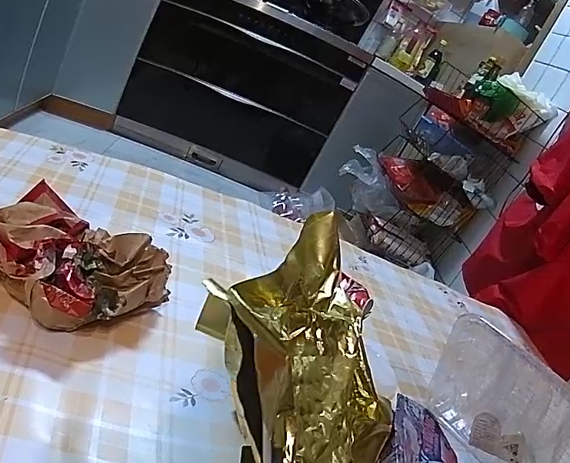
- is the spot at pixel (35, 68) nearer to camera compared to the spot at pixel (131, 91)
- yes
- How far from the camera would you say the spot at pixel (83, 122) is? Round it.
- roughly 200 cm
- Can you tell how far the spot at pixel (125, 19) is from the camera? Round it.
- roughly 181 cm
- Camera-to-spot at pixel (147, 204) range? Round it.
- roughly 54 cm
